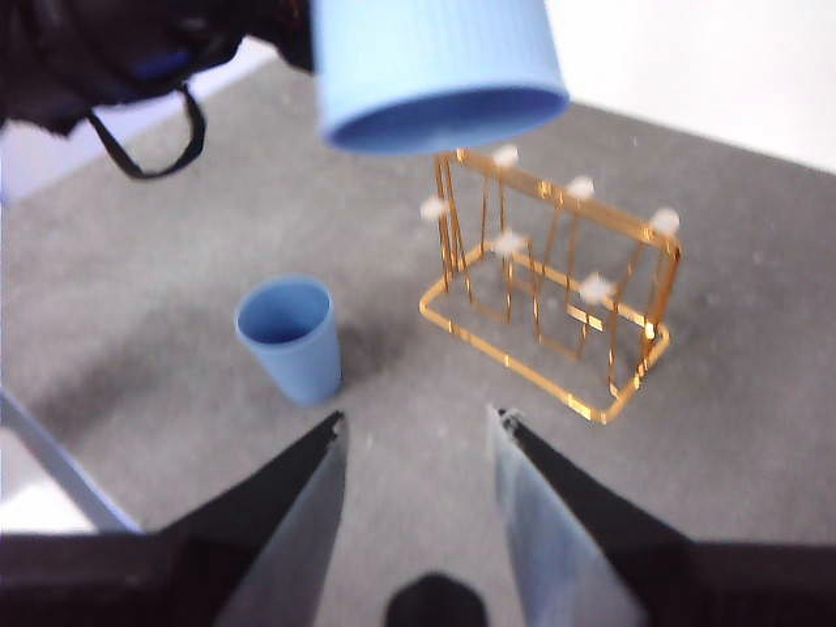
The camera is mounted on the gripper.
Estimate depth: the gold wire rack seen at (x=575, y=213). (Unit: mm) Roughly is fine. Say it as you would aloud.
Six hundred ninety millimetres.

